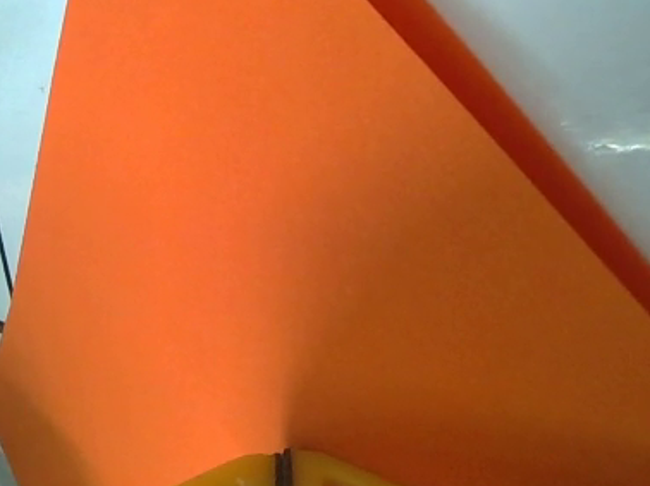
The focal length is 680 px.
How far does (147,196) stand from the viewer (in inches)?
4.16

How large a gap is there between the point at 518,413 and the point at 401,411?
0.049 ft

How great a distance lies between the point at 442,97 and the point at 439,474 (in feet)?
0.13

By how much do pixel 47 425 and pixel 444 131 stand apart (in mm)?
147

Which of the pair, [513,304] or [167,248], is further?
[167,248]

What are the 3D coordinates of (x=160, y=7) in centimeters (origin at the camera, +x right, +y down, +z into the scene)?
(-2.3, -3.3, 9.2)

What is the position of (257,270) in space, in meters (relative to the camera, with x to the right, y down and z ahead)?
(-0.009, 0.004, 0.090)

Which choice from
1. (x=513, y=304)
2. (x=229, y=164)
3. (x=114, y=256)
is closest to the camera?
(x=513, y=304)

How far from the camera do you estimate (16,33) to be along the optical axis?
0.428ft

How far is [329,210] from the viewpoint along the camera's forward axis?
0.08 metres

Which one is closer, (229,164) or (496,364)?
(496,364)

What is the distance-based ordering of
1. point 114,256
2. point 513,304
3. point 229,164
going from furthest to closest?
point 114,256 → point 229,164 → point 513,304

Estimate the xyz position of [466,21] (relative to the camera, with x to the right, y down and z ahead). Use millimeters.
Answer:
(13, -20, 62)

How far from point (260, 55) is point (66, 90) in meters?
0.06

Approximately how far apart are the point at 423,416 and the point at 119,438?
0.280 feet

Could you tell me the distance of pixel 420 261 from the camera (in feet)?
0.23

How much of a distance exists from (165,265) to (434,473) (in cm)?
5.3

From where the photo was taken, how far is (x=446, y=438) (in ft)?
0.24

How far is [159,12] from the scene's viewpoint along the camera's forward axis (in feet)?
0.30

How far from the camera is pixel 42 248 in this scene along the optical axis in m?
0.14

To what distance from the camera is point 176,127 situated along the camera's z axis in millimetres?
95

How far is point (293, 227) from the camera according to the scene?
82 mm
